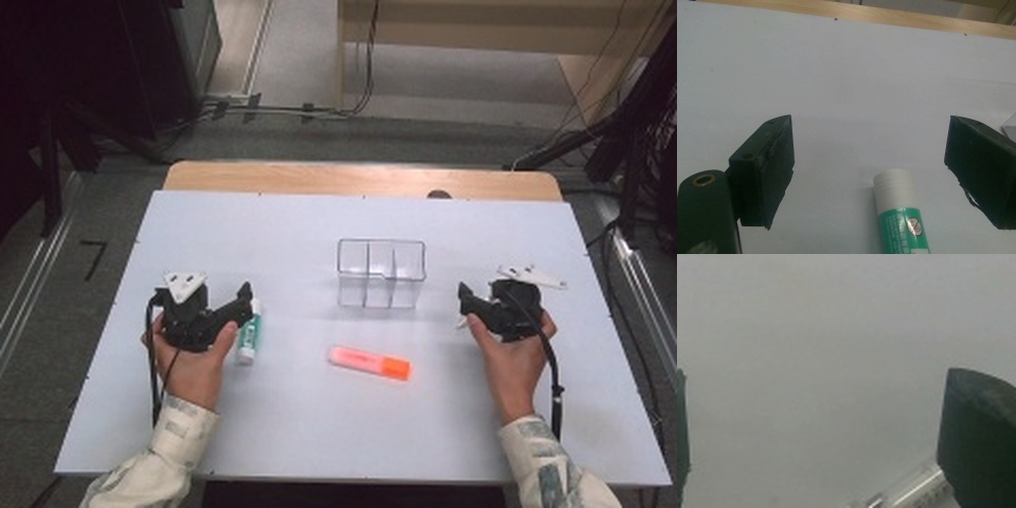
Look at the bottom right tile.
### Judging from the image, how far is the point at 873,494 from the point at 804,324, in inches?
They're about 3.0 in apart.

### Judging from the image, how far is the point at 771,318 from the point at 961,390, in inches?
They're about 4.5 in apart.

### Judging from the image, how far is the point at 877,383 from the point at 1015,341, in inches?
They're about 2.3 in apart.

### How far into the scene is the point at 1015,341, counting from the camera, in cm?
Close to 18.8 cm.

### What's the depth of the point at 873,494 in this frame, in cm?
The camera is 14.8 cm from the point at 873,494.

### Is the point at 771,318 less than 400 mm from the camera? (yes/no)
yes

